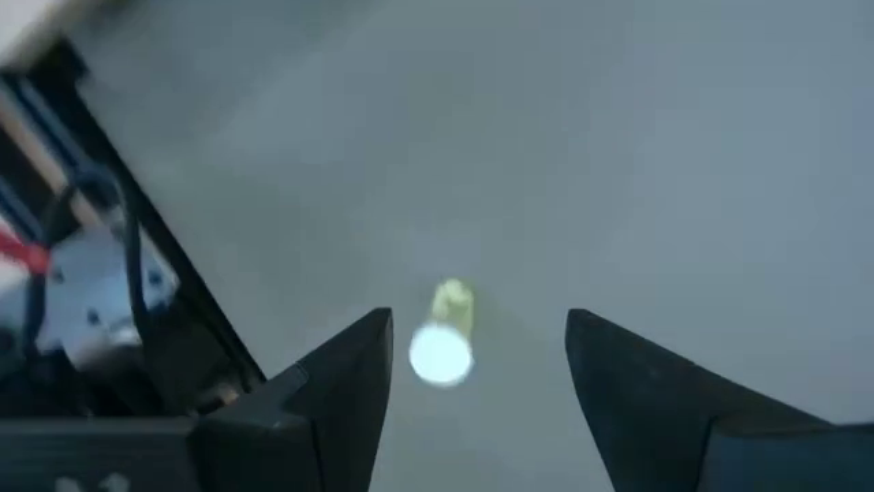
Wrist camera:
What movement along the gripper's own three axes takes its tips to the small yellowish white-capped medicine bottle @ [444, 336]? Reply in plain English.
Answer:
In the tool frame, the small yellowish white-capped medicine bottle @ [444, 336] is offset from the fingertips by 0.3 inches left, 1.6 inches down and 2.5 inches forward.
